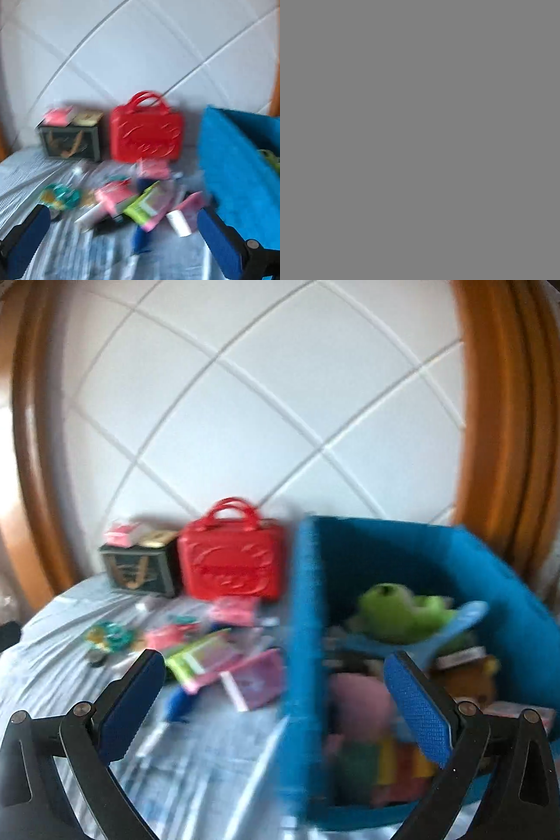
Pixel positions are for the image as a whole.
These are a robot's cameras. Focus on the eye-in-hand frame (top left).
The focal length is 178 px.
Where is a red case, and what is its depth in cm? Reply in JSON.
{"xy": [145, 136], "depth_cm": 69.4}
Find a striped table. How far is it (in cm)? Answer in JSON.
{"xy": [70, 272], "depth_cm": 39.3}
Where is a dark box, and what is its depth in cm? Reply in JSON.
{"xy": [70, 140], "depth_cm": 73.0}
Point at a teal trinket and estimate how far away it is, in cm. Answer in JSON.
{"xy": [60, 195], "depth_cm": 59.3}
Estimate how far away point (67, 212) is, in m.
0.57
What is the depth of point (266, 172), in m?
0.26
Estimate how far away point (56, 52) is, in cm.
64.9
